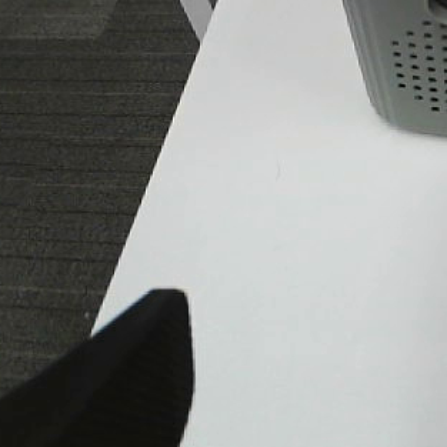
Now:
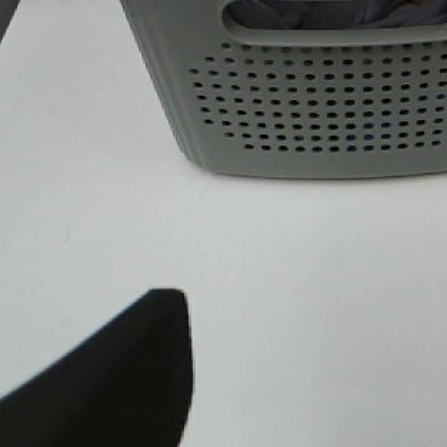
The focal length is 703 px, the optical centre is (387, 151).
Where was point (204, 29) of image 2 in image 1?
[410, 9]
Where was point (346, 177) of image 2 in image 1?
out of view
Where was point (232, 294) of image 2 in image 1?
[415, 241]
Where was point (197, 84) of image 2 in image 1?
[396, 54]
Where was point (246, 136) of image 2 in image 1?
[434, 100]
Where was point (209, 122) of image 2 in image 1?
[402, 86]
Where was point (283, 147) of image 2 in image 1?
out of view
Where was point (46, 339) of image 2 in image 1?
[263, 262]
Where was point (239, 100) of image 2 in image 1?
[431, 69]
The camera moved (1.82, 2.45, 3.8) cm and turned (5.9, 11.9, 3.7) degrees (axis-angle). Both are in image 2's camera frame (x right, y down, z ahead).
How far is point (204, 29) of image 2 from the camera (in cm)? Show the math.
Match in image 1: (410, 9)
Lens distortion: small
Without the rotation = (410, 9) rotated by (-5.9, -11.9, -3.7) degrees = (257, 85)
Shift in y = 85 - 29 = 56 px
Pixels from centre = 85 - 151 = -66 px
Depth = (focal length * move down - pixels from centre * move ahead) / shift = (703 * 2.45 - (-66) * 3.8) / 56 = (1722.35 - (-250.8)) / 56 = 1973.15 / 56 = 35.2 cm
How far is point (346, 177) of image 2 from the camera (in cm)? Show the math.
Match in image 1: out of view, so can't triangulate
Depth by eye ~ 44.3 cm
